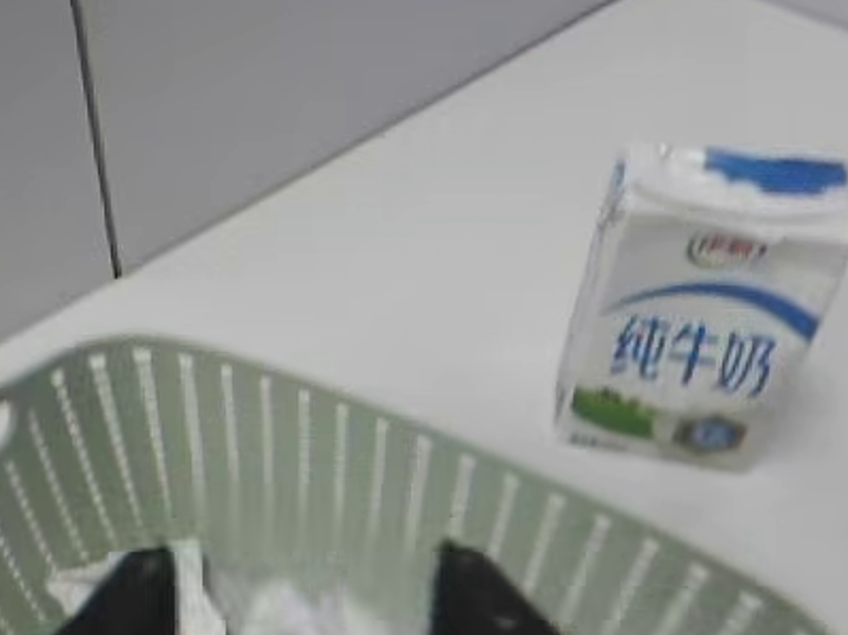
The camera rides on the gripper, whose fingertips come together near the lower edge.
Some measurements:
Operator: What's the distance between the gripper's fingertips and the basket at pixel (301, 444)?
Robot: 163mm
